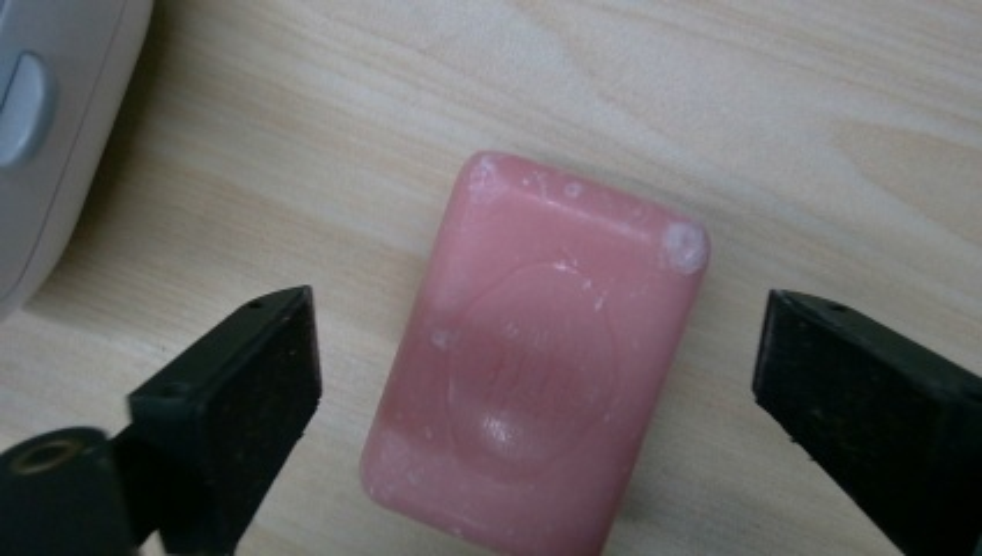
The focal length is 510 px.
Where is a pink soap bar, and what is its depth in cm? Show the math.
Pixel: (533, 353)
Edge pixels: (407, 318), (654, 405)
Size in pixels = √((654 − 407)² + (405 − 318)²) = 262 px
Physical size ≈ 5.1 cm
Distance = focal length × physical size ÷ size in pixels = 510 × 5.1 ÷ 262 = 9.9 cm
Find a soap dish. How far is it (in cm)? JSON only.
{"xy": [45, 128], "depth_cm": 9.4}
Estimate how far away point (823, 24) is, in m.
0.119
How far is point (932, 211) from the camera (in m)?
0.119
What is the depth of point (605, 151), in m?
0.124
